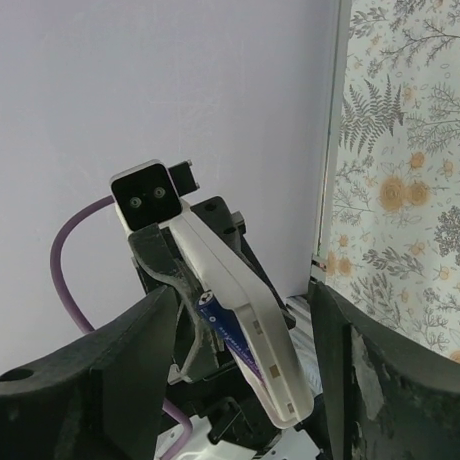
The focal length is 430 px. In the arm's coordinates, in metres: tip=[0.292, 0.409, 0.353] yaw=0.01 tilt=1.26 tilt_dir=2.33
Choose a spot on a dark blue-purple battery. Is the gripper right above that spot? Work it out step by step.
Dark blue-purple battery: pixel (219, 316)
Where the gripper would land: (243, 294)
Offset right in the picture ≈ 0.003 m
Offset up in the picture ≈ -0.006 m
Picture right, in the arm's axes = (cos(yaw), sin(yaw)) = (cos(0.01), sin(0.01)) = (1.000, 0.010)
Picture up, in the arm's axes = (-sin(yaw), cos(yaw)) = (-0.010, 1.000)
Move = offset right × picture right + offset up × picture up = 0.003 × (1.000, 0.010) + (-0.006) × (-0.010, 1.000) = (0.003, -0.006) m
New position = tip + move = (0.292, 0.409) + (0.003, -0.006) = (0.295, 0.403) m
Distance to move = √(0.003² + (-0.006)²) = 0.007 m
Lined up (within 0.02 m)? 0.007 < 0.02, so yes
